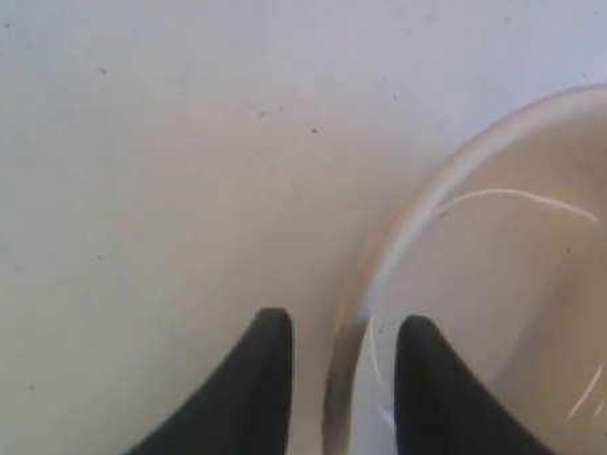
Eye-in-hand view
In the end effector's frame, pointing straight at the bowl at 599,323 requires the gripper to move down.
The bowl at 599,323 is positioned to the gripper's right.
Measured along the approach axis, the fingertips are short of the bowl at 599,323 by 5.9 cm.
